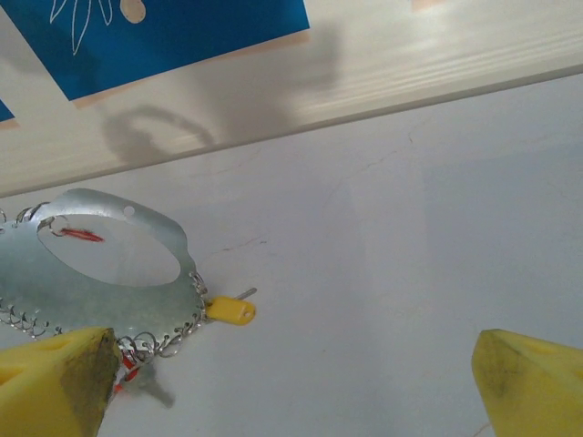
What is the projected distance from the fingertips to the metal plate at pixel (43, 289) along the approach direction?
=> about 6.3 inches
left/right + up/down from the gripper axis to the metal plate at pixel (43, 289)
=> left: 8.0 inches / down: 4.3 inches
